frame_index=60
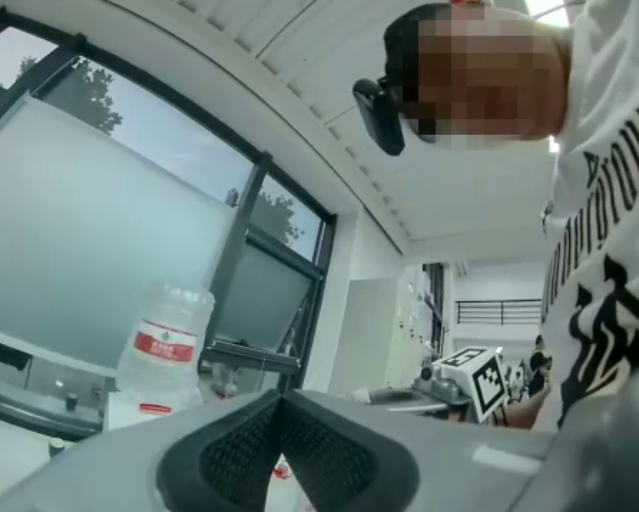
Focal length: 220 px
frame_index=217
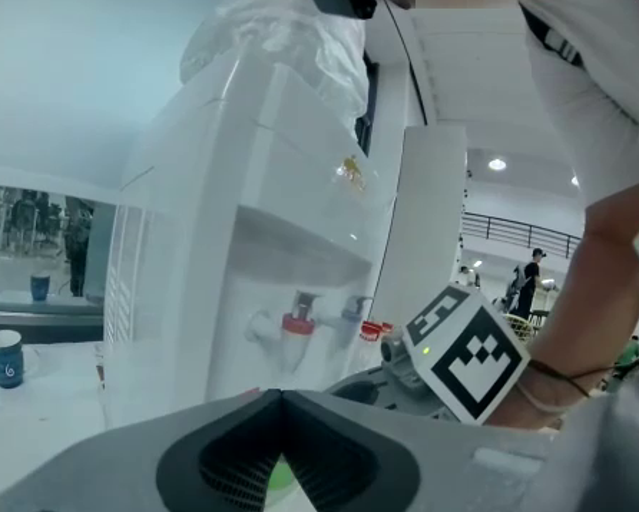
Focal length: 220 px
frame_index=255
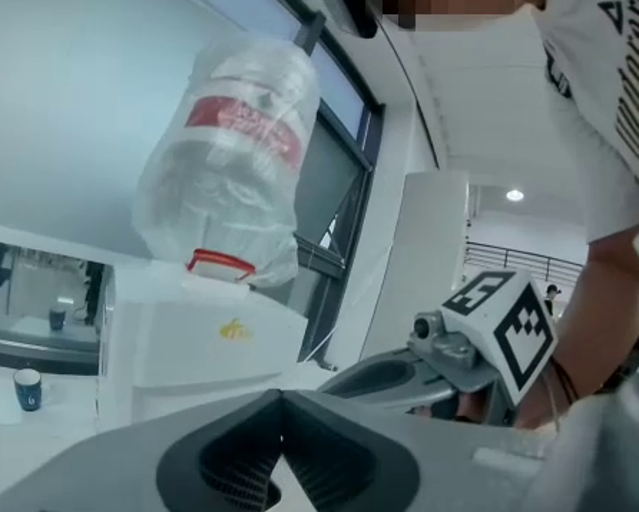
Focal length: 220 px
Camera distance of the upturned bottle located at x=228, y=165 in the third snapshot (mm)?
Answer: 278 mm.
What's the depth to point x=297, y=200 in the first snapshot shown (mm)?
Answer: 2074 mm.
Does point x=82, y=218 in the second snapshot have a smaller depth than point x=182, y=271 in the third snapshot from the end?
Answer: Yes.
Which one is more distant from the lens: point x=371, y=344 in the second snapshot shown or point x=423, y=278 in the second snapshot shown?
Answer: Point x=423, y=278 in the second snapshot shown.
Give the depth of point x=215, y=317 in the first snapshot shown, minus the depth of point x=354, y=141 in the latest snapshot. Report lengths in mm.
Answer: -298 mm.
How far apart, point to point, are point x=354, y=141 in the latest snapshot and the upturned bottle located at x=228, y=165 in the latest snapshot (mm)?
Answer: 1403 mm.
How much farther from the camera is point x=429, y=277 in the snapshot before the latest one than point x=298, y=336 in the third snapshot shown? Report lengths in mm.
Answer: 899 mm.
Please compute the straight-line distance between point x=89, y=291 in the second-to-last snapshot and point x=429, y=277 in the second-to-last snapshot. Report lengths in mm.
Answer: 1644 mm.
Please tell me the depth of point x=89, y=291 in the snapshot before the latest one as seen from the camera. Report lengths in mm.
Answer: 500 mm.
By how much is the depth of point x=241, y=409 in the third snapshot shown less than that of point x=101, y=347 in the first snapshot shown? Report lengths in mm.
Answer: 629 mm.
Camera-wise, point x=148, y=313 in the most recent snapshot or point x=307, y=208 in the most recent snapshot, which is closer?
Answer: Point x=148, y=313 in the most recent snapshot.
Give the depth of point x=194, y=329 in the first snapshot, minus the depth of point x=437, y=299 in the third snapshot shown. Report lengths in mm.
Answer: -587 mm.
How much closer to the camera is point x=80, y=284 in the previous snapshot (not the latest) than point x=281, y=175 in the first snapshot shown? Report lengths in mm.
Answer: 1397 mm.
